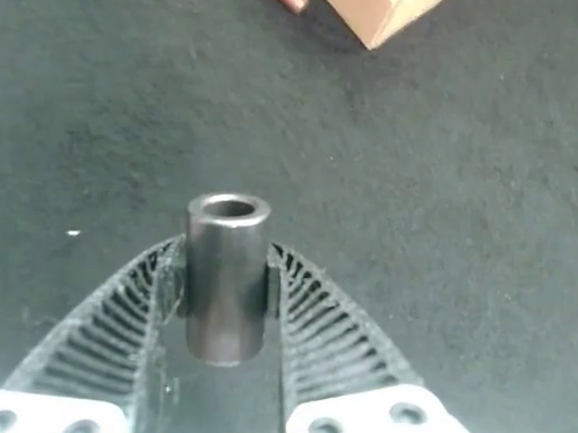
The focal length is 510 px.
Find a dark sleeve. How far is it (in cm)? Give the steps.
Pixel: (226, 297)
Opposite edges: (220, 366), (230, 193)
Size in pixels = √((230 − 220)² + (366 − 193)²) = 173 px
True size ≈ 4.2 cm
Depth = focal length × true size ÷ size in pixels = 510 × 4.2 ÷ 173 = 12.4 cm
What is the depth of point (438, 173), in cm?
22.7
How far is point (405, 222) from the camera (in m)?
0.220
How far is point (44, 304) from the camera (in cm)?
20.5
